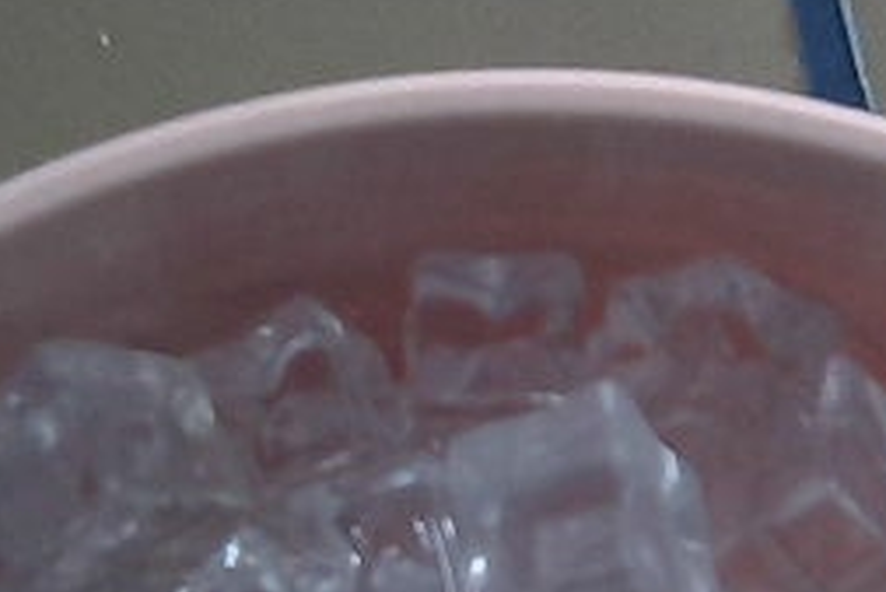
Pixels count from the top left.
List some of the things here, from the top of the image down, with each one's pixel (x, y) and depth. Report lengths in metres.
clear plastic ice cube: [485, 334], 0.168 m
clear plastic ice cube: [302, 390], 0.169 m

